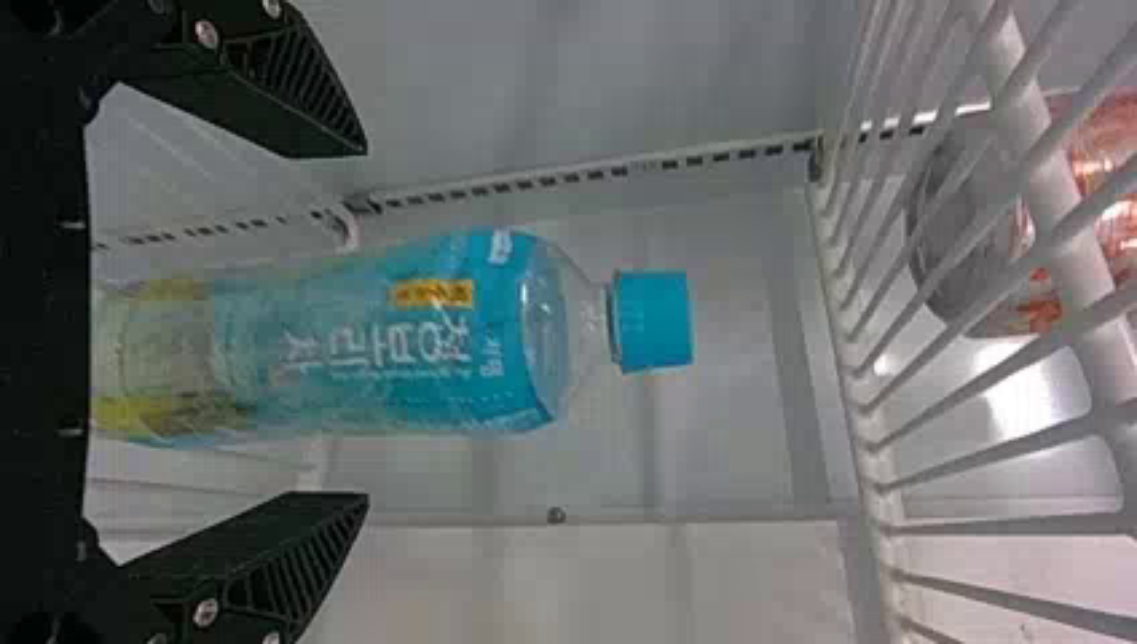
If the blue cap @ column 652, row 342 slid into the blue bottle @ column 443, row 336, which way would the blue bottle @ column 443, row 336 get knocked from the camera's view, right or left? Left
After rotating the frame by 180°, which direction from the blue cap @ column 652, row 342, right or left, would you look to find the blue bottle @ column 443, row 336? Right
